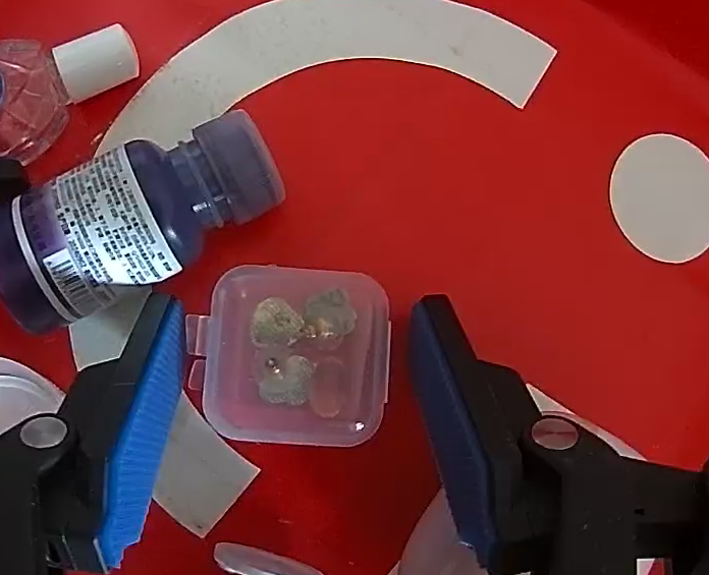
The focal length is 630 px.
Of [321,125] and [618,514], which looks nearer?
[618,514]

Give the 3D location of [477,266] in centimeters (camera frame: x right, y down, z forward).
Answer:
(2.9, -0.4, 14.4)

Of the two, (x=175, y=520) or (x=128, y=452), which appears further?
(x=175, y=520)

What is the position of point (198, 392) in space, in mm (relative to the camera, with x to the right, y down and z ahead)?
(-34, 24, 134)

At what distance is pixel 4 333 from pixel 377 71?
11.3 centimetres

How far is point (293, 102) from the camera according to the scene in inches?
5.79

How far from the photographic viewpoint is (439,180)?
14.6 centimetres

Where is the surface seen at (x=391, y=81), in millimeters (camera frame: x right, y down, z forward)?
(10, -50, 149)

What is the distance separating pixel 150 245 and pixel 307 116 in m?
0.053

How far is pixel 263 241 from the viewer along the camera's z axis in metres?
0.142

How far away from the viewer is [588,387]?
14.2cm

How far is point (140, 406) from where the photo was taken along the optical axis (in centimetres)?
9.1

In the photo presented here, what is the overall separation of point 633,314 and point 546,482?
80 mm

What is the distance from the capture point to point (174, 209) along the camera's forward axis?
11.9cm

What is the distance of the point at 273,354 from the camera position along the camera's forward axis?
0.411 feet

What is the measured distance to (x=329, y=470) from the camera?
0.137 metres

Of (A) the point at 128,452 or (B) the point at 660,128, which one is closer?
(A) the point at 128,452

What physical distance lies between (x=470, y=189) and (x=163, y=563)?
0.114 meters

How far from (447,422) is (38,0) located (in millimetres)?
154

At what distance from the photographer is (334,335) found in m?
0.127

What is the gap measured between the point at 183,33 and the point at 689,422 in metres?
0.165
